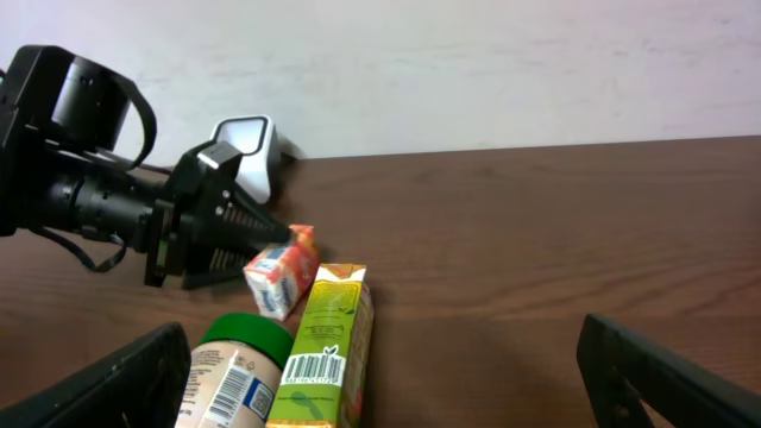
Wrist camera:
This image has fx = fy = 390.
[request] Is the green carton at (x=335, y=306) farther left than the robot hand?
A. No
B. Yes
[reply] B
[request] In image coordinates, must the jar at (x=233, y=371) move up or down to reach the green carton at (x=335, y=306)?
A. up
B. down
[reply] A
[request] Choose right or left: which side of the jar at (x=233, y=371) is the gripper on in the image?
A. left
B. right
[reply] B
